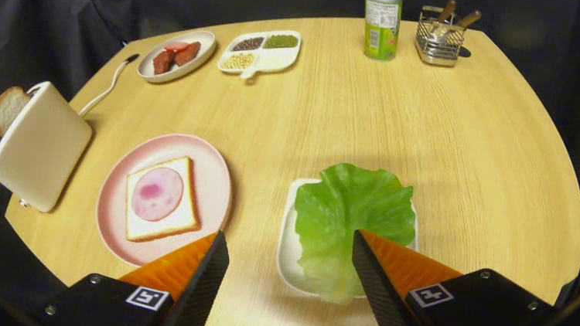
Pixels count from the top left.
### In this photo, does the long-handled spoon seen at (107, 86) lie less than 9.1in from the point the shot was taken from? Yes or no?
No

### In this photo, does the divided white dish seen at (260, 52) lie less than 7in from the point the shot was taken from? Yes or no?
No

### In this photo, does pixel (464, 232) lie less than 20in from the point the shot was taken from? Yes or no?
Yes

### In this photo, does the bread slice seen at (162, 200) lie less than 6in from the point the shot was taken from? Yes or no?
No

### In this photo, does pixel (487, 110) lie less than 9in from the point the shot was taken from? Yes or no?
No

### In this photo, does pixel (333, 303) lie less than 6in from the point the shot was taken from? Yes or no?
No

